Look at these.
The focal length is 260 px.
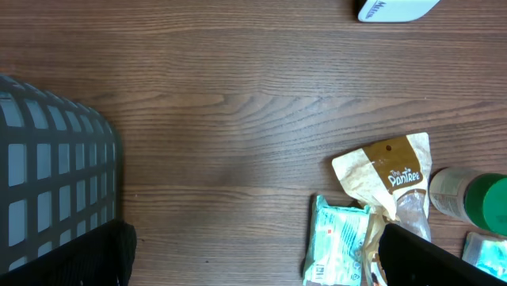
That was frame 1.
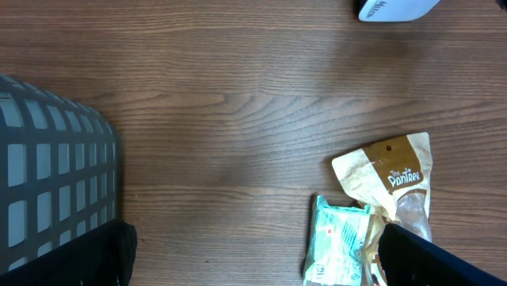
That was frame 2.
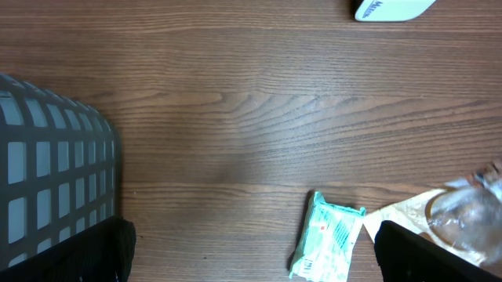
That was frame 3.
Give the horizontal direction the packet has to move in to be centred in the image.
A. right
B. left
B
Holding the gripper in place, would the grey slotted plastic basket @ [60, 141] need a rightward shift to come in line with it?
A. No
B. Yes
B
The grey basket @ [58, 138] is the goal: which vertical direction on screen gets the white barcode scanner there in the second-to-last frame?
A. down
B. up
A
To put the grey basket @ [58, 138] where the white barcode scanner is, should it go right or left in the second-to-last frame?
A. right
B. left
A
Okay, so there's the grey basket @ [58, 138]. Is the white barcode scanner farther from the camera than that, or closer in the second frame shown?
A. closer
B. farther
B
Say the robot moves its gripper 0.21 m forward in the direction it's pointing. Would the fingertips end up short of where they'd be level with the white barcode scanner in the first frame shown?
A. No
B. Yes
B
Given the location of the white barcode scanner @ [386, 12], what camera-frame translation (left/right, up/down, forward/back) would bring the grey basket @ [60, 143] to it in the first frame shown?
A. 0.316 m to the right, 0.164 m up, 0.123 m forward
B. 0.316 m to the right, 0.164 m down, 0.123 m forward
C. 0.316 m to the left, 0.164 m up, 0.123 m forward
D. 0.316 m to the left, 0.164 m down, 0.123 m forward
A
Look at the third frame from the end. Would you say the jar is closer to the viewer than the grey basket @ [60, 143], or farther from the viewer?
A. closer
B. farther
B
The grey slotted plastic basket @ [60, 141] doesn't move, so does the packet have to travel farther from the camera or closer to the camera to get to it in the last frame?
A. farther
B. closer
B
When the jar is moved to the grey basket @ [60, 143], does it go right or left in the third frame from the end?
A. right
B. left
B
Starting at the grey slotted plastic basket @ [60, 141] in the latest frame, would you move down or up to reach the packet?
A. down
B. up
A
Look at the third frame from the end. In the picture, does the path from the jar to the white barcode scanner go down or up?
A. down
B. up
B
